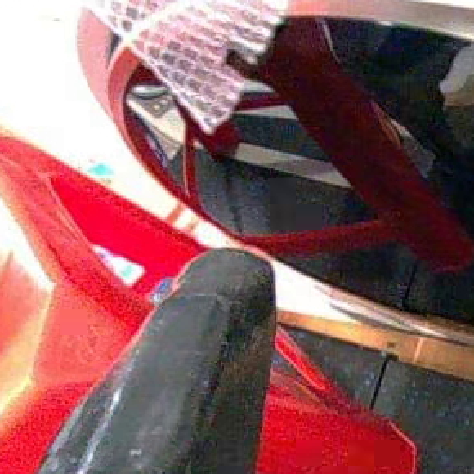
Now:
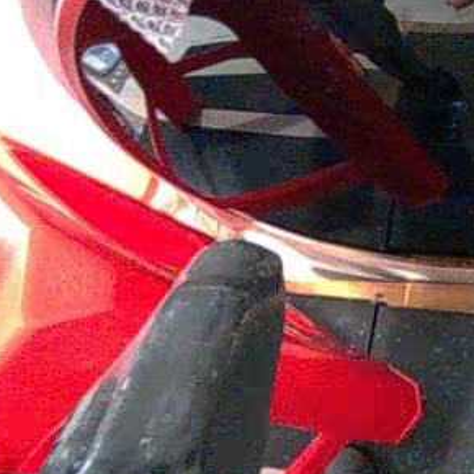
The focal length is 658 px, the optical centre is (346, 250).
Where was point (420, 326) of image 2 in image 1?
[427, 387]
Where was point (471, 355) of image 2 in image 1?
[473, 425]
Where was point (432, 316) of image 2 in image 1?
[440, 379]
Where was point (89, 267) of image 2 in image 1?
[105, 325]
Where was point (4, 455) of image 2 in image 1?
out of view
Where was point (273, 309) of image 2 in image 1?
on the gripper
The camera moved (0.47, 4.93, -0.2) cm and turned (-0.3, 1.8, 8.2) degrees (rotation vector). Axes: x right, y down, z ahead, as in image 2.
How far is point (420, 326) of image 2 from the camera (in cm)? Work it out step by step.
In image 1: (427, 387)
Lens distortion: small
Without the rotation = (427, 387) rotated by (0.3, -1.8, -8.2) degrees = (424, 371)
Shift in y = 371 - 326 = 45 px
Pixels from centre = 371 - 250 = 121 px
Depth = (focal length × move down - pixels from centre × move ahead) / shift = (658 × 4.93 - 121 × (-0.2)) / 45 = (3243.94 - (-24.2)) / 45 = 3268.14 / 45 = 72.6 cm
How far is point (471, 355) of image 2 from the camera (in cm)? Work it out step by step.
In image 1: (473, 425)
Lens distortion: small
Without the rotation = (473, 425) rotated by (0.3, -1.8, -8.2) degrees = (475, 402)
Shift in y = 402 - 355 = 47 px
Pixels from centre = 402 - 250 = 152 px
Depth = (focal length × move down - pixels from centre × move ahead) / shift = (658 × 4.93 - 152 × (-0.2)) / 47 = (3243.94 - (-30.4)) / 47 = 3274.34 / 47 = 69.7 cm
